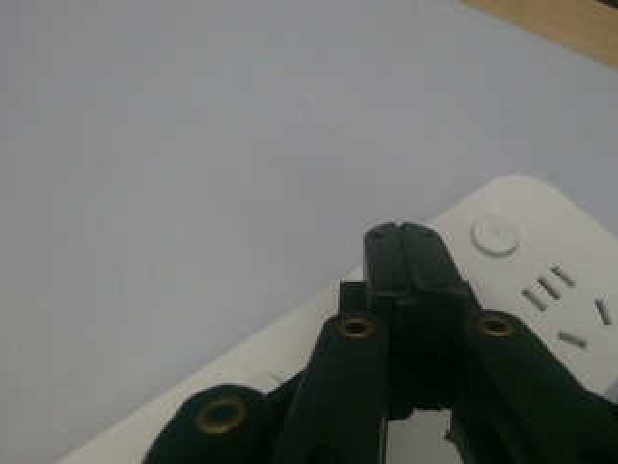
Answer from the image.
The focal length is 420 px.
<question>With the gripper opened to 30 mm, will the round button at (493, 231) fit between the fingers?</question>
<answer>yes</answer>
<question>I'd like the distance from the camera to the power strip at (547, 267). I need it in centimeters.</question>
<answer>12.4 cm</answer>
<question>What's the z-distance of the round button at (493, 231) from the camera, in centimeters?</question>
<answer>12.8 cm</answer>
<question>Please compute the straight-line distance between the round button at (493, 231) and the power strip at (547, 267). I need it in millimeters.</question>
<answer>19 mm</answer>
